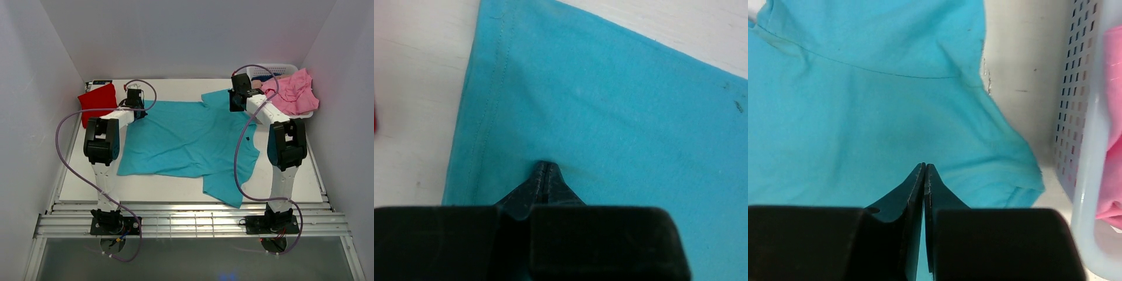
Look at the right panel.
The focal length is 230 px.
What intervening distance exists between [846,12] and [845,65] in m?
0.04

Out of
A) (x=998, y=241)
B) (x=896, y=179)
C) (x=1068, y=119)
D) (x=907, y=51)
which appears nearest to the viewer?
(x=998, y=241)

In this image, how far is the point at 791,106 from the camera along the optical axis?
210mm

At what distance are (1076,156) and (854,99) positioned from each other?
187 mm

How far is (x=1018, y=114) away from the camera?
221mm

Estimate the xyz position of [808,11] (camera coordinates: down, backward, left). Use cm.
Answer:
(-11.4, -19.5, 10.9)

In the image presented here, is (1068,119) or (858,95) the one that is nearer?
(1068,119)

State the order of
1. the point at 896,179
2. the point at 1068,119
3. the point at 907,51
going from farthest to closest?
the point at 896,179, the point at 907,51, the point at 1068,119

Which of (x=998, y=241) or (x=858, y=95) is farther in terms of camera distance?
(x=858, y=95)

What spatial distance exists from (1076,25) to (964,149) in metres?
0.14

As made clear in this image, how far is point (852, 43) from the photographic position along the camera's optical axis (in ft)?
0.66

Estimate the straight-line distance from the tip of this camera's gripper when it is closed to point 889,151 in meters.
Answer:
0.08

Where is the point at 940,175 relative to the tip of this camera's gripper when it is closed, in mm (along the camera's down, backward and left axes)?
(14, -78, -12)

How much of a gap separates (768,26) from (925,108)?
153 mm

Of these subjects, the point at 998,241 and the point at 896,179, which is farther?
the point at 896,179

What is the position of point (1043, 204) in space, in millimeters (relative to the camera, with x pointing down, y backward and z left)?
(65, -243, -116)

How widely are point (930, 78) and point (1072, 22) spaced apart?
0.13 meters

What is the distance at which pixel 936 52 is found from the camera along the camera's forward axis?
20.5 centimetres

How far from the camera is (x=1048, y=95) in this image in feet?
0.72

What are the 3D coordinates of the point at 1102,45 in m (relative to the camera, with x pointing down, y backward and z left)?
(-0.045, -0.105, -0.078)

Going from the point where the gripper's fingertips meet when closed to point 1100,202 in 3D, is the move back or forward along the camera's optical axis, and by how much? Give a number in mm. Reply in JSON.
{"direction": "back", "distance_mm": 21}

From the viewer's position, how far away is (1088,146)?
4.76 inches

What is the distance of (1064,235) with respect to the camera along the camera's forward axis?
33 mm

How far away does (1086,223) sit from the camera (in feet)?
0.43

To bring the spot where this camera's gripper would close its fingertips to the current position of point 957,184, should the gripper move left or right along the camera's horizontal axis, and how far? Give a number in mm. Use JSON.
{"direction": "right", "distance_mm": 28}

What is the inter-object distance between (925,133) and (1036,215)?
187mm

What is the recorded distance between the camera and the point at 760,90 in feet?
0.68
